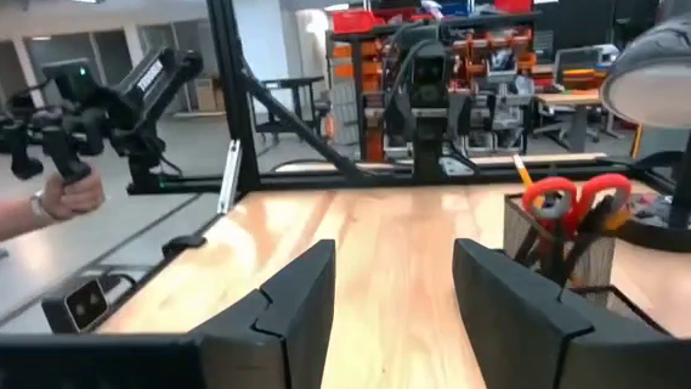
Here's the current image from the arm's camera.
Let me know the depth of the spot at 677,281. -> 0.394 metres.
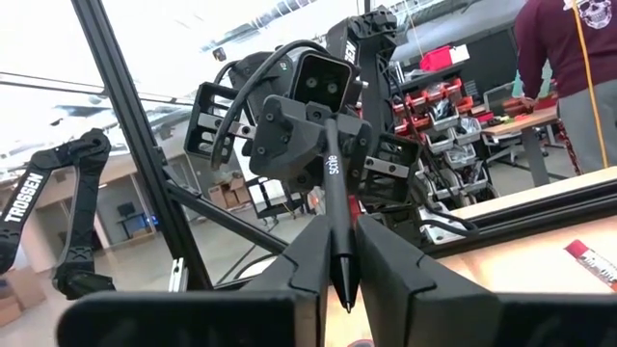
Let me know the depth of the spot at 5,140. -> 4.047 metres.
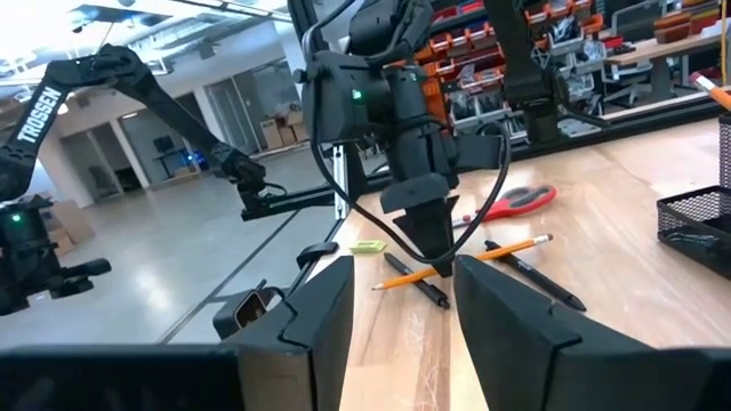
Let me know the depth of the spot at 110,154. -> 5.043 metres.
